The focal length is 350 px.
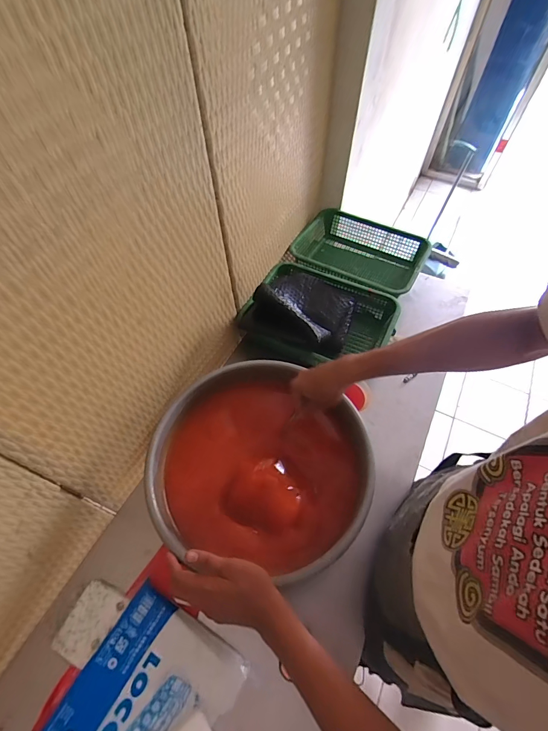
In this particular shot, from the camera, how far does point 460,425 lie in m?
1.691

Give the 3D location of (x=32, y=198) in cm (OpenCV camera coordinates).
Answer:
(-25.4, -17.6, 36.9)

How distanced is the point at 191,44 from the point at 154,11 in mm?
65

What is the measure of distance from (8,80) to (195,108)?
0.246m

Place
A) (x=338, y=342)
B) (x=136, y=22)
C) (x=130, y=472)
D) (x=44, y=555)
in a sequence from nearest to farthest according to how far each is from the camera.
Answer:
(x=136, y=22) → (x=44, y=555) → (x=130, y=472) → (x=338, y=342)

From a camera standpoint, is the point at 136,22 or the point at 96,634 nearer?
the point at 136,22

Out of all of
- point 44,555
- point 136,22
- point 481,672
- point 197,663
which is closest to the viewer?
point 481,672

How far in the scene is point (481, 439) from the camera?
166.0cm

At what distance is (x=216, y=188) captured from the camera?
0.609 metres

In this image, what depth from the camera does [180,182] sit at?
52.9cm

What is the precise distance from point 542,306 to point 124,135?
0.496 metres

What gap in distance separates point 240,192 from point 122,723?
87.2 centimetres

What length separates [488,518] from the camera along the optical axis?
1.068ft

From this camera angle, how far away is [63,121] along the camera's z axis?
1.181 ft

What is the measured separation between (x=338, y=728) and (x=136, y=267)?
23.81 inches

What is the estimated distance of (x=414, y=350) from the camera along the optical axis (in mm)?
495

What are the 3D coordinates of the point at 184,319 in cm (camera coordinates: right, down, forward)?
(-17.6, -9.0, 68.8)

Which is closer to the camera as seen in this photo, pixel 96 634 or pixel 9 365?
pixel 9 365

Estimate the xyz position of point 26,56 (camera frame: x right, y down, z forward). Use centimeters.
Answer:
(-22.2, -27.7, 31.4)

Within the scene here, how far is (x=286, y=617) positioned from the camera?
42.8 centimetres

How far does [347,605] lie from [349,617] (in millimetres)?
19

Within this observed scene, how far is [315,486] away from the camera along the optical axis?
24.84 inches

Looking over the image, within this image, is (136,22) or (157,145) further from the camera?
(157,145)
